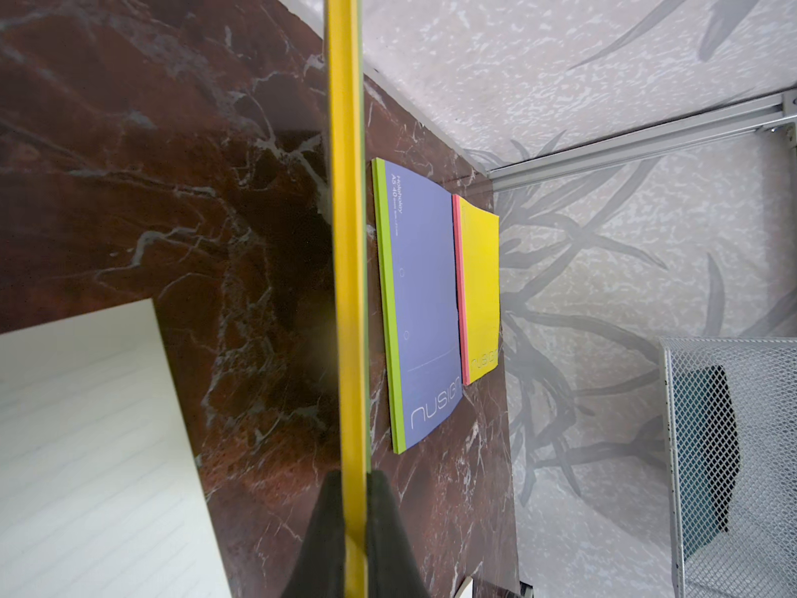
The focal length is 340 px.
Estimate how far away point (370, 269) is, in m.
0.25
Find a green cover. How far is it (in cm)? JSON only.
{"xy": [384, 245], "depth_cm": 25.8}
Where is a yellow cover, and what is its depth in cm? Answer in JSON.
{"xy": [474, 223], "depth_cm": 44.0}
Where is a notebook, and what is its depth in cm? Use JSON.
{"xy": [414, 204], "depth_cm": 29.7}
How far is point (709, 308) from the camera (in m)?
0.48
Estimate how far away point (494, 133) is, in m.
0.48
